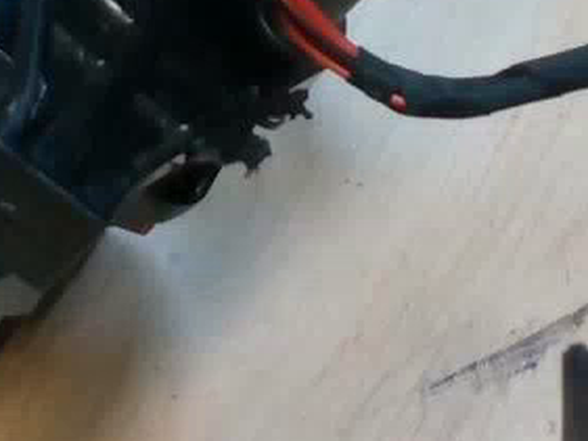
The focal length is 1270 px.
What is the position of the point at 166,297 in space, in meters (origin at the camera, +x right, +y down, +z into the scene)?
(-0.043, 0.026, 0.429)

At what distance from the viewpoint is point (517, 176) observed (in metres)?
0.466

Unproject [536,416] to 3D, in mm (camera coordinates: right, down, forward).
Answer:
(73, 59, 396)

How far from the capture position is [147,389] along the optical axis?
40.3cm

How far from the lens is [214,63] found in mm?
223

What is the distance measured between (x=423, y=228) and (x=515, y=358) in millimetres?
60

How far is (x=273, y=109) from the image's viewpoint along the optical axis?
0.750ft

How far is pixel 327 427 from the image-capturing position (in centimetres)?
39.3

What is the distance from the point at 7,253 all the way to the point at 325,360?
0.530 ft

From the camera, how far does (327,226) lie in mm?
450

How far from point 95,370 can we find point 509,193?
161 millimetres

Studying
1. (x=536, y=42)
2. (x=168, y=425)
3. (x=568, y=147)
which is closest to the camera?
(x=168, y=425)

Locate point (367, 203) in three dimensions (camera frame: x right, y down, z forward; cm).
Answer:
(2.6, -0.6, 45.8)

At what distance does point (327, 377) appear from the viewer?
40.6 centimetres

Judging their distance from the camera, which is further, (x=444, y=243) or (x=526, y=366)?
(x=444, y=243)

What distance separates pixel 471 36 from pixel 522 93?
32.2 cm

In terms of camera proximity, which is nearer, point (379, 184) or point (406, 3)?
point (379, 184)

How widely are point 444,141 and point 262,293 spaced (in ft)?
0.326

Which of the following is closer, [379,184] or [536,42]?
[379,184]

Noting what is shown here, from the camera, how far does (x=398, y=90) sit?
201 millimetres

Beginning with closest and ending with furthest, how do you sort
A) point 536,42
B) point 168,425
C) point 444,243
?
point 168,425, point 444,243, point 536,42

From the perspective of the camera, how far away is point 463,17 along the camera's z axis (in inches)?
20.85
